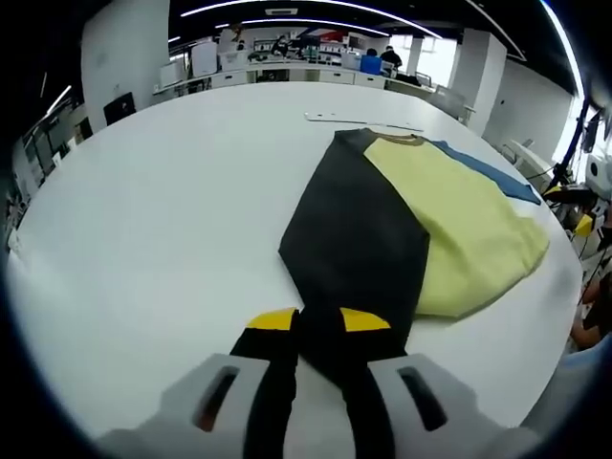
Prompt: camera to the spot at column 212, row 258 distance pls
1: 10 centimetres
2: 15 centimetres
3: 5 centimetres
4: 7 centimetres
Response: 2

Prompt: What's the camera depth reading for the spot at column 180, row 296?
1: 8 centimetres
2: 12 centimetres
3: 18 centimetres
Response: 2

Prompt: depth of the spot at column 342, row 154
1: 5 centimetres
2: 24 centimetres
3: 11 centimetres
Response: 2

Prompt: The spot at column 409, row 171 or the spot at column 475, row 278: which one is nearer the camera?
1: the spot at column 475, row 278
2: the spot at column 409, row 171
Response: 1

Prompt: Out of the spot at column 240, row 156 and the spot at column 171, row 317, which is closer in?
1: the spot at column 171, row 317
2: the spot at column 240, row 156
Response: 1

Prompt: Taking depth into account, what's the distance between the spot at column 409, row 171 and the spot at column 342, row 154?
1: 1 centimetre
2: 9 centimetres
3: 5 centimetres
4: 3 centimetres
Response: 2

